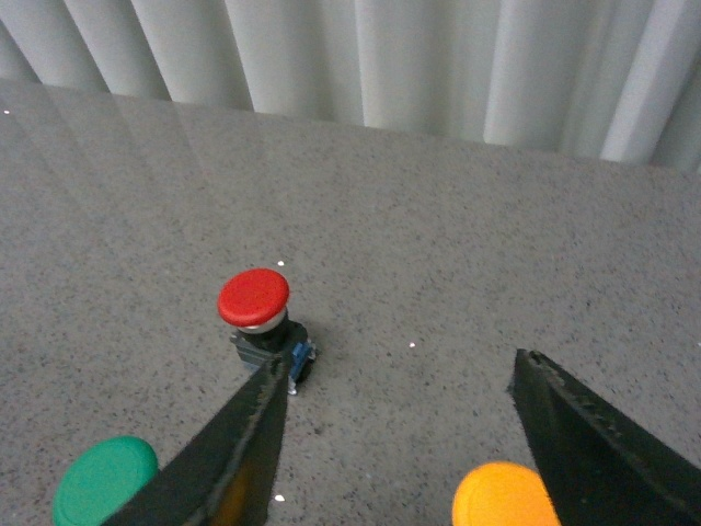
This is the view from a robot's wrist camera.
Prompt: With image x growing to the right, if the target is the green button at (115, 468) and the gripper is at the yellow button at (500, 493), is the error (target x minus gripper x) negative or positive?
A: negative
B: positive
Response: A

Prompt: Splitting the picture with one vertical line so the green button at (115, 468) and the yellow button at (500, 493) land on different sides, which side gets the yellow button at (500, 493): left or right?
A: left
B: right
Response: B

